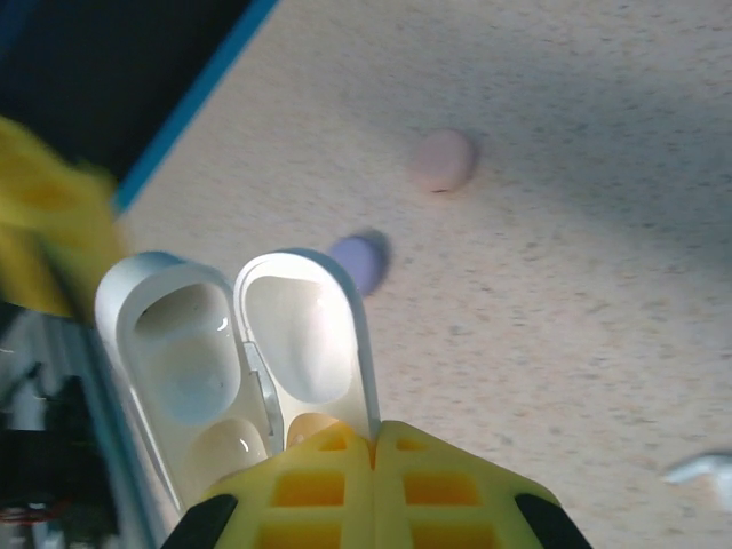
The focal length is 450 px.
Operator: Which is the closer of the two, point (183, 327) or point (292, 231)?
Robot: point (183, 327)
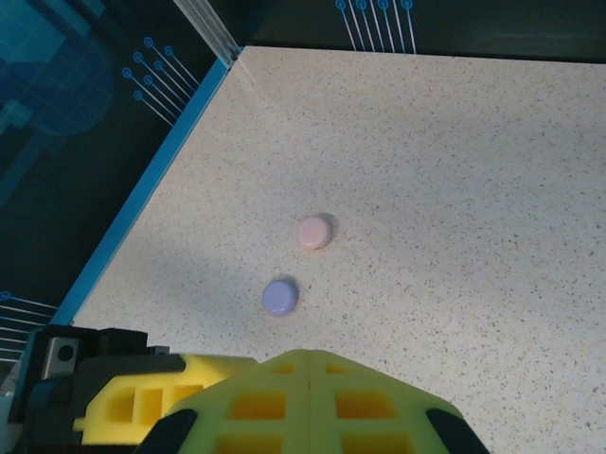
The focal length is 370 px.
Operator: Which is the closer of the two, point (399, 394) or point (46, 163)?
Robot: point (399, 394)
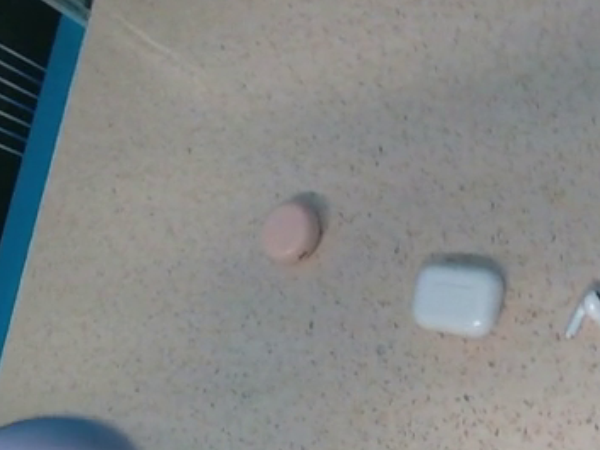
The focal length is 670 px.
Operator: Which is the closer of the two, point (271, 153) or point (544, 5)?
Robot: point (544, 5)
